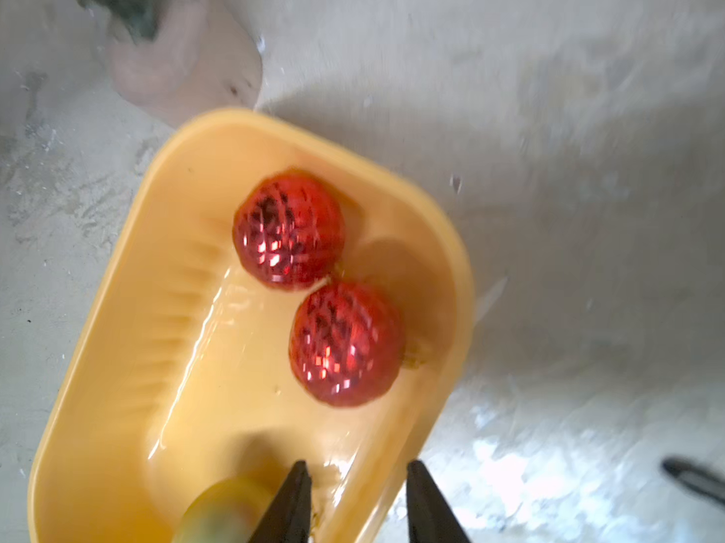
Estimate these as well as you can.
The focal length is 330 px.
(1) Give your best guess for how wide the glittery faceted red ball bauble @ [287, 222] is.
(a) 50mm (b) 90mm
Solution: a
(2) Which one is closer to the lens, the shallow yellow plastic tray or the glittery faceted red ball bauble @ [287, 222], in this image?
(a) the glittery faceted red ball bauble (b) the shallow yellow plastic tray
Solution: a
